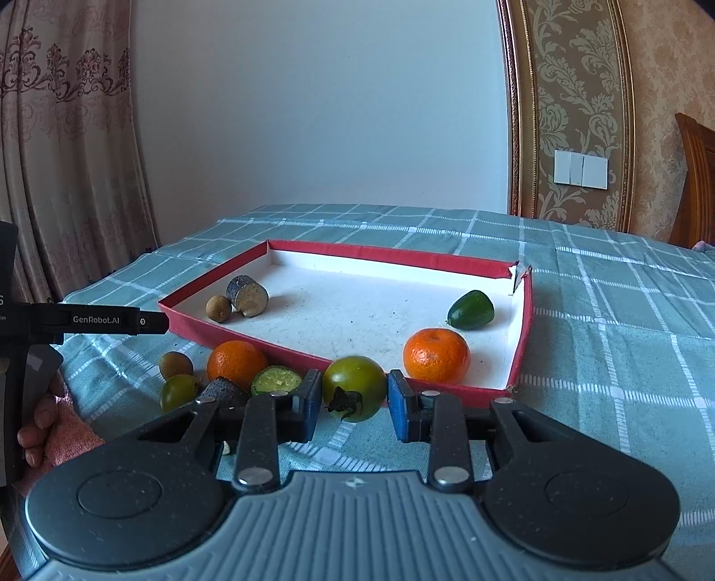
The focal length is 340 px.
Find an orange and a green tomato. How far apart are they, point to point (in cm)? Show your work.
Orange: pixel (438, 355), depth ≈ 20.3 cm
Green tomato: pixel (353, 382), depth ≈ 13.2 cm
Gap across the image ≈ 5.3 cm
Depth gap = 20.3 - 13.2 = 7.1 cm
Straight-line distance = sqrt(gap across the image^2 + depth gap^2) = sqrt(5.3^2 + 7.1^2) = 8.9 cm
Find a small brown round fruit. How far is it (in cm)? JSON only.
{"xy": [172, 364], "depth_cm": 22.8}
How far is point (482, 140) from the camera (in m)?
0.763
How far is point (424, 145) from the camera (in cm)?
81.4
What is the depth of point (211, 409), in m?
0.082
